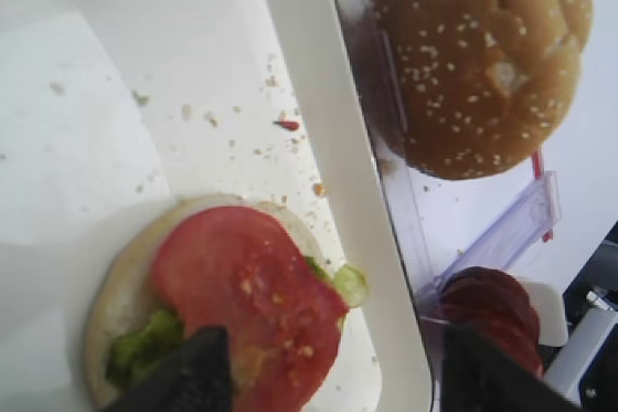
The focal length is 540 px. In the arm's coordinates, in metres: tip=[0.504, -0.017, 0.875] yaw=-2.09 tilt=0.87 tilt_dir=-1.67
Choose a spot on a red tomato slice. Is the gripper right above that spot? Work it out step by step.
Red tomato slice: at (245, 299)
Spot straight below the gripper: (204, 330)
Error right in the picture ≈ 0.014 m
Error up in the picture ≈ 0.007 m
Picture right, in the arm's axes = (cos(yaw), sin(yaw)) = (cos(-2.09), sin(-2.09)) = (-0.496, -0.868)
Picture up, in the arm's axes = (-sin(yaw), cos(yaw)) = (0.868, -0.496)
Move = error right · picture right + error up · picture up = 0.014 · (-0.496, -0.868) + 0.007 · (0.868, -0.496) = (-0.001, -0.016) m
Target = tip + move = (0.504, -0.017) + (-0.001, -0.016) = (0.503, -0.033) m
Distance to move = √((-0.001)² + (-0.016)²) = 0.016 m
Lined up (within 0.02 m)? 0.016 < 0.02, so yes
